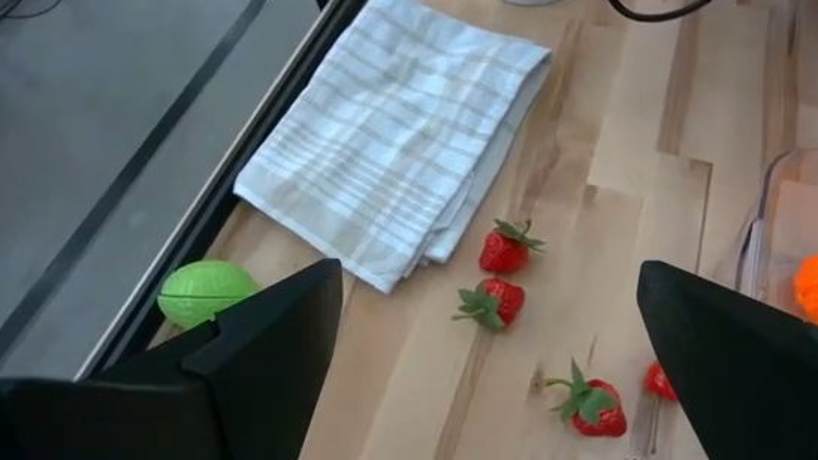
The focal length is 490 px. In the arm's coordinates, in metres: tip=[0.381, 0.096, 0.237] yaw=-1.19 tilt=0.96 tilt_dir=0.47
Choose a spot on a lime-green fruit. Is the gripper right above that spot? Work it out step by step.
Lime-green fruit: pixel (205, 293)
Where the gripper would land: (512, 445)
Gap right in the image ≈ -0.206 m
Gap up in the image ≈ 0.092 m
Image right, in the arm's axes = (cos(yaw), sin(yaw)) = (cos(-1.19), sin(-1.19)) = (0.372, -0.928)
Image up, in the arm's axes = (-sin(yaw), cos(yaw)) = (0.928, 0.372)
Move = gap right · image right + gap up · image up = -0.206 · (0.372, -0.928) + 0.092 · (0.928, 0.372) = (0.009, 0.225) m
New position = tip + move = (0.381, 0.096) + (0.009, 0.225) = (0.390, 0.321) m
Distance to move = √(0.009² + 0.225²) = 0.225 m
Lined up (within 0.02 m)? 0.225 ≥ 0.02, so no
